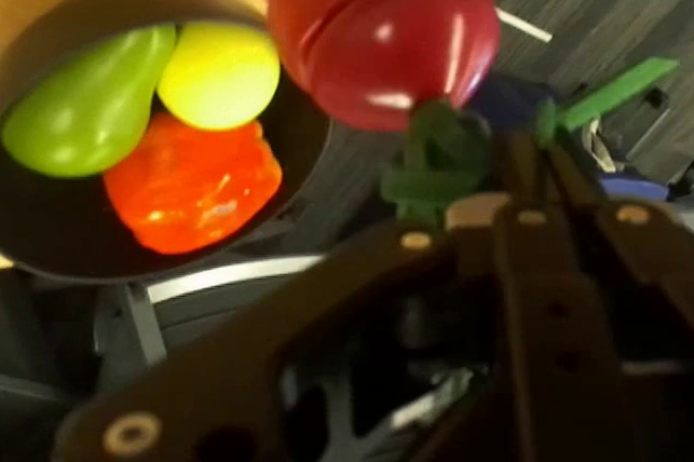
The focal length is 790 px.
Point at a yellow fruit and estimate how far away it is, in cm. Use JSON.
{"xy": [219, 77], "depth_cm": 36.0}
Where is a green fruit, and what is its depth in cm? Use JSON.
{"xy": [76, 123], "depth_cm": 33.9}
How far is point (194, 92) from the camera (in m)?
0.36
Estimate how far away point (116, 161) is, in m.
0.36
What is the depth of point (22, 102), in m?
0.33
